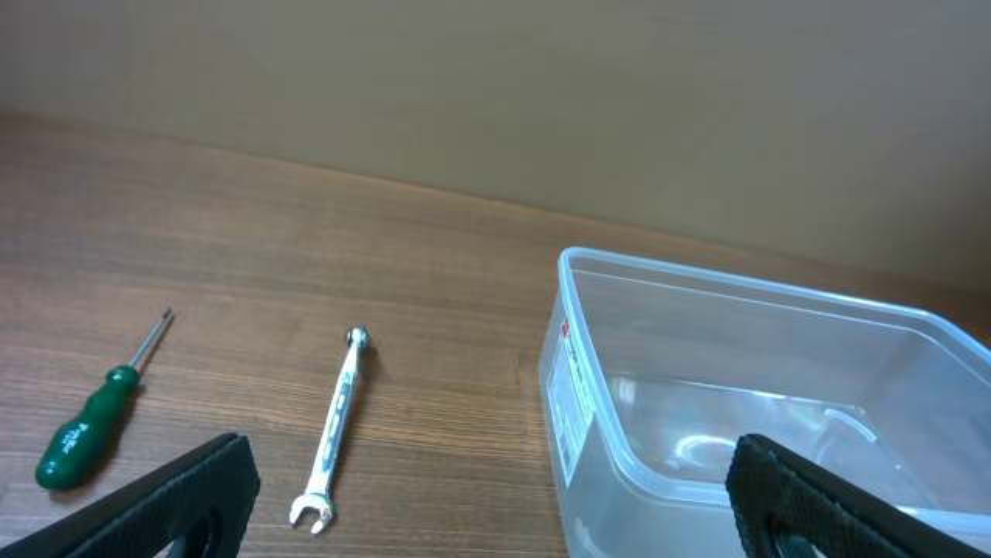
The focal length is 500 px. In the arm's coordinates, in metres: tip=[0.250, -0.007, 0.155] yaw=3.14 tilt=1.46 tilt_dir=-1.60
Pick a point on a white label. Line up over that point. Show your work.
White label: pixel (569, 394)
Spot straight below the gripper: below the picture
Gap right in the picture ≈ 0.066 m
Gap up in the picture ≈ 0.133 m
Picture right, in the arm's axes = (cos(yaw), sin(yaw)) = (cos(3.14), sin(3.14)) = (-1.000, 0.002)
Picture up, in the arm's axes = (-sin(yaw), cos(yaw)) = (-0.002, -1.000)
Move = gap right · picture right + gap up · picture up = 0.066 · (-1.000, 0.002) + 0.133 · (-0.002, -1.000) = (-0.066, -0.133) m
New position = tip + move = (0.250, -0.007) + (-0.066, -0.133) = (0.184, -0.140) m
Distance to move = √((-0.066)² + (-0.133)²) = 0.148 m
Lined up before moving (within 0.02 m)? 0.148 ≥ 0.02, so no
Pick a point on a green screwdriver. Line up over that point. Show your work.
Green screwdriver: pixel (81, 440)
Spot straight below the gripper: below the picture
Gap right in the picture ≈ -0.168 m
Gap up in the picture ≈ 0.098 m
Picture right, in the arm's axes = (cos(yaw), sin(yaw)) = (cos(3.14), sin(3.14)) = (-1.000, 0.002)
Picture up, in the arm's axes = (-sin(yaw), cos(yaw)) = (-0.002, -1.000)
Move = gap right · picture right + gap up · picture up = -0.168 · (-1.000, 0.002) + 0.098 · (-0.002, -1.000) = (0.168, -0.098) m
New position = tip + move = (0.250, -0.007) + (0.168, -0.098) = (0.418, -0.105) m
Distance to move = √(0.168² + (-0.098)²) = 0.194 m
Lined up before moving (within 0.02 m)? 0.194 ≥ 0.02, so no
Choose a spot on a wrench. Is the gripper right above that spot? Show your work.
Wrench: pixel (315, 498)
Spot straight below the gripper: below the picture
Gap right in the picture ≈ -0.054 m
Gap up in the picture ≈ 0.088 m
Picture right, in the arm's axes = (cos(yaw), sin(yaw)) = (cos(3.14), sin(3.14)) = (-1.000, 0.002)
Picture up, in the arm's axes = (-sin(yaw), cos(yaw)) = (-0.002, -1.000)
Move = gap right · picture right + gap up · picture up = -0.054 · (-1.000, 0.002) + 0.088 · (-0.002, -1.000) = (0.054, -0.088) m
New position = tip + move = (0.250, -0.007) + (0.054, -0.088) = (0.304, -0.095) m
Distance to move = √(0.054² + (-0.088)²) = 0.103 m
Lined up (within 0.02 m)? 0.103 ≥ 0.02, so no
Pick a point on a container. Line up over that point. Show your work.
Container: pixel (697, 357)
Spot straight below the gripper: below the picture
Gap right in the picture ≈ 0.189 m
Gap up in the picture ≈ 0.228 m
Picture right, in the arm's axes = (cos(yaw), sin(yaw)) = (cos(3.14), sin(3.14)) = (-1.000, 0.002)
Picture up, in the arm's axes = (-sin(yaw), cos(yaw)) = (-0.002, -1.000)
Move = gap right · picture right + gap up · picture up = 0.189 · (-1.000, 0.002) + 0.228 · (-0.002, -1.000) = (-0.189, -0.228) m
New position = tip + move = (0.250, -0.007) + (-0.189, -0.228) = (0.061, -0.235) m
Distance to move = √((-0.189)² + (-0.228)²) = 0.296 m
Lined up before moving (within 0.02 m)? 0.296 ≥ 0.02, so no
